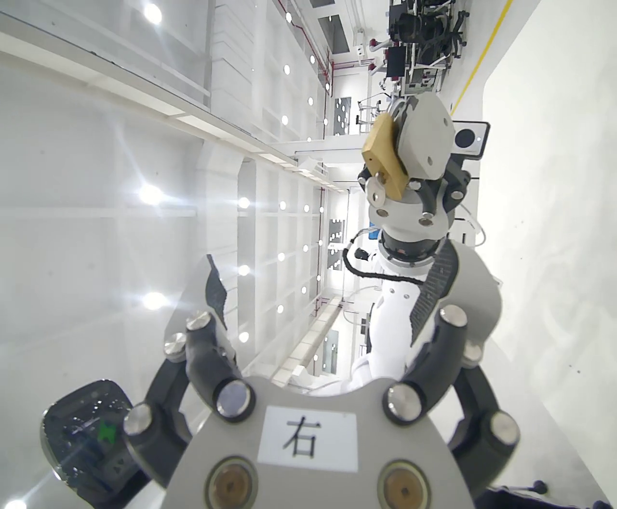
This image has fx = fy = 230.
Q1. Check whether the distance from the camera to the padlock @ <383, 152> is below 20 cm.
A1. yes

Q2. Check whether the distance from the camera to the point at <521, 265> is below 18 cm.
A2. no

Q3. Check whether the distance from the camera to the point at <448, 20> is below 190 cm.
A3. no

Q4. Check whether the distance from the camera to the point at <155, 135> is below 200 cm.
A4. no

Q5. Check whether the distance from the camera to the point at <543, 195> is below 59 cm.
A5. yes

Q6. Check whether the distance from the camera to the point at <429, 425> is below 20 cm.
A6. yes

